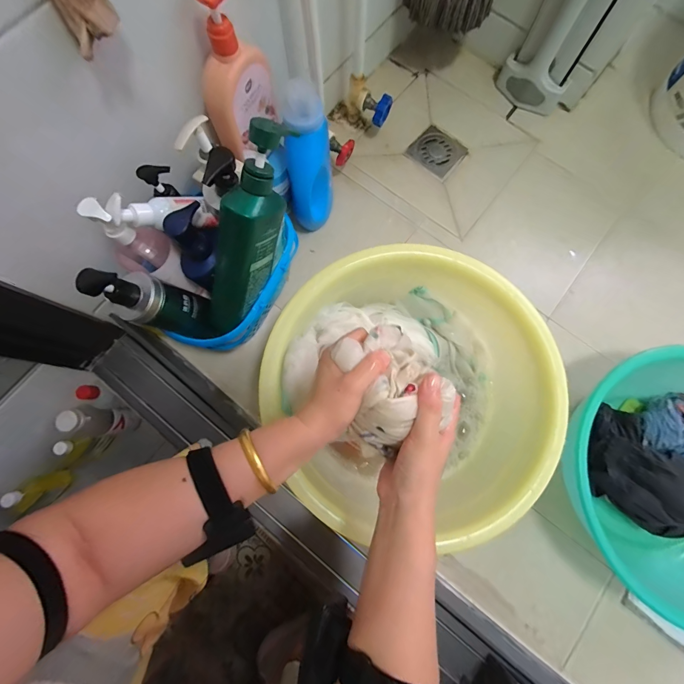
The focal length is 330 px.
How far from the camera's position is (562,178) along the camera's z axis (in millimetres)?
690

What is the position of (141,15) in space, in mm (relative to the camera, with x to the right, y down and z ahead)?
(-207, -337, 343)

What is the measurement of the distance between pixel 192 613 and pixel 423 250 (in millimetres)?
843

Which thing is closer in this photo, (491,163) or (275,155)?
(275,155)

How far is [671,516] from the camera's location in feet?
1.56

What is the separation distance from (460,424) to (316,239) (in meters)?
0.42

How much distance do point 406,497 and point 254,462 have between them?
0.457 feet

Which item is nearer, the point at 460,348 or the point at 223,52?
the point at 223,52

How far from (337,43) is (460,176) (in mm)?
330

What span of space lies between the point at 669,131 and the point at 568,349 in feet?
1.70

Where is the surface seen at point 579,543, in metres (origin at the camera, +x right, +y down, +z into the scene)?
(0.389, 0.329, 0.544)

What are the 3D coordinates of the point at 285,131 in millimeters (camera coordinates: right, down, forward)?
(-57, -211, 334)

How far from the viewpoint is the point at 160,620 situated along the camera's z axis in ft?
1.11

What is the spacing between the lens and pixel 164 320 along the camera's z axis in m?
0.48

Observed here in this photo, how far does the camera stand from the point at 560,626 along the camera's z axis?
0.51 meters

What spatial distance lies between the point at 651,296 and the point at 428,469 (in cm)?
63.2

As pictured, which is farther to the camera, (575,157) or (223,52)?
(575,157)

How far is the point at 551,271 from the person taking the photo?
2.118 ft

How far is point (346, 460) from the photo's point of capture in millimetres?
528

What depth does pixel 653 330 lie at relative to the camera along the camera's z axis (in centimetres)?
60.6

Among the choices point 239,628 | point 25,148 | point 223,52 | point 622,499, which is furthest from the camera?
point 239,628

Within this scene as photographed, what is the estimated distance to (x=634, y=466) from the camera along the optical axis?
49.6cm

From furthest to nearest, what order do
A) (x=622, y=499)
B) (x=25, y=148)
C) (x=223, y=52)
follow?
(x=622, y=499) → (x=223, y=52) → (x=25, y=148)
